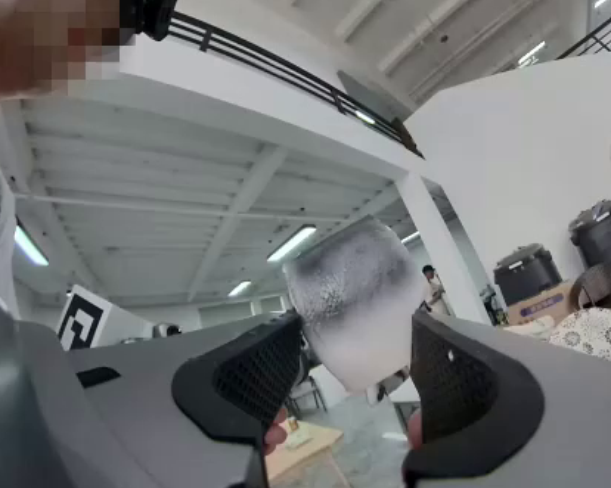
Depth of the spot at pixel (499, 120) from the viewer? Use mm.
1857mm.
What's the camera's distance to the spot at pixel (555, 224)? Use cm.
150.9cm.
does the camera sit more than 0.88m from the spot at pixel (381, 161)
Yes.
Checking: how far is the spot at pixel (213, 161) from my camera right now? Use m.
1.776m.
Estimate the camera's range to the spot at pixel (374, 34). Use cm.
355.1cm.
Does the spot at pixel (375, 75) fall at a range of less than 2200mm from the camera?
No.
